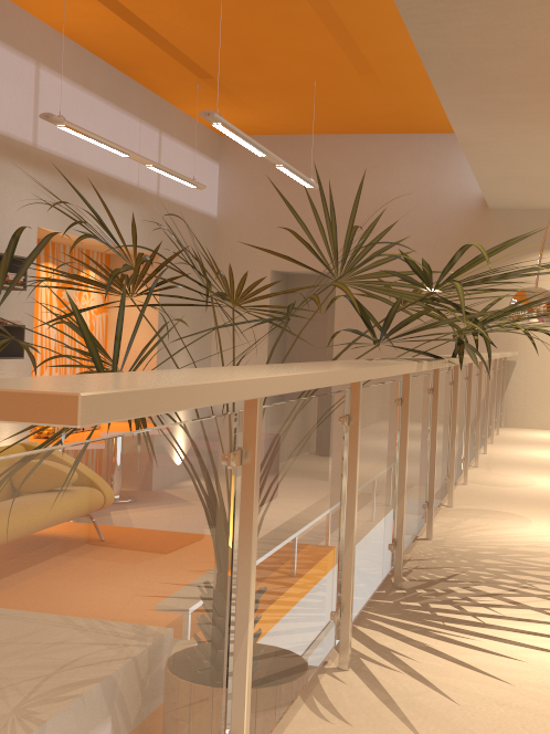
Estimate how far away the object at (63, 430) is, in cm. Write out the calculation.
Edge pixels: (43, 430), (88, 431)
True size: about 43.4 cm
Size in pixels = sqrt((88 - 43)^2 + (431 - 430)^2) = 45 px
Focal length: about 980 px
Distance = focal length * true size / size in pixels = 980 * 43.4 / 45 = 945.2 cm
